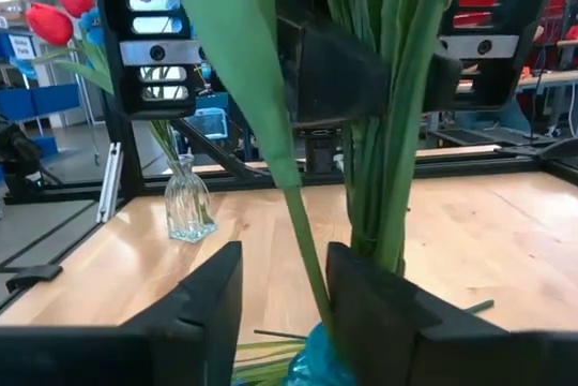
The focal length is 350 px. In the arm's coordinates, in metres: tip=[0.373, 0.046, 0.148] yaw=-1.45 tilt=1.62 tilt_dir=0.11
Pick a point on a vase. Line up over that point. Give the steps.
Vase: at (187, 203)
Going straight down, the gripper lands at: (289, 252)
Gap right in the image ≈ -0.114 m
Gap up in the image ≈ 0.347 m
Image right, in the arm's axes = (cos(yaw), sin(yaw)) = (cos(-1.45), sin(-1.45)) = (0.121, -0.993)
Image up, in the arm's axes = (-sin(yaw), cos(yaw)) = (0.993, 0.121)
Move = gap right · image right + gap up · image up = -0.114 · (0.121, -0.993) + 0.347 · (0.993, 0.121) = (0.331, 0.155) m
New position = tip + move = (0.373, 0.046) + (0.331, 0.155) = (0.704, 0.201) m
Length of the move = √(0.331² + 0.155²) = 0.365 m
Already lined up (within 0.02 m)? 0.365 ≥ 0.02, so no
